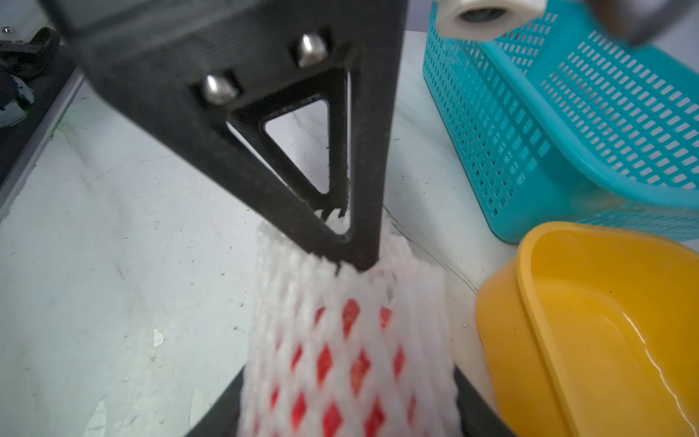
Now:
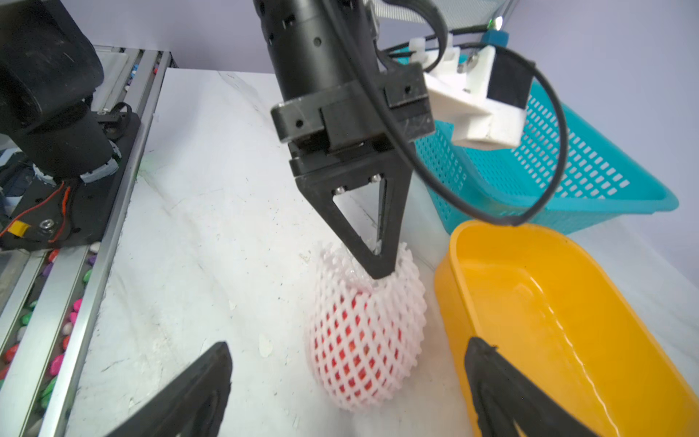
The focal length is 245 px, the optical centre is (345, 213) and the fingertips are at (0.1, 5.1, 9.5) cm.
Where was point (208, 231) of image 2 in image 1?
[144, 216]
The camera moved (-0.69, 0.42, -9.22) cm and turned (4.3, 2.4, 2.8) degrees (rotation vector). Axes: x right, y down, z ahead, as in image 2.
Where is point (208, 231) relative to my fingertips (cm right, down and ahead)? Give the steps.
In image 1: (144, 216)
Lens distortion: small
With the camera's turn undone = (144, 216) rotated by (-4.3, -2.4, -2.8) degrees = (126, 245)
Disparity in x = 126 - 208 = -82 px
Pixels from centre = 126 - 345 = -219 px
Depth = (focal length · move right - pixels from centre · move ahead) / disparity = (245 · (-0.69) - (-219) · (-9.22)) / (-82) = (-169.05 - 2019.18) / (-82) = -2188.23 / (-82) = 26.7 cm
Right of the camera ≈ -14.9 cm
Down from the camera ≈ 1.8 cm
From the fingertips = (right, down, depth) - fingertips = (-14.9, 1.8, 26.7) - (0.1, 5.1, 9.5) = (-15.0, -3.3, 17.2) cm
Between the fingers? no
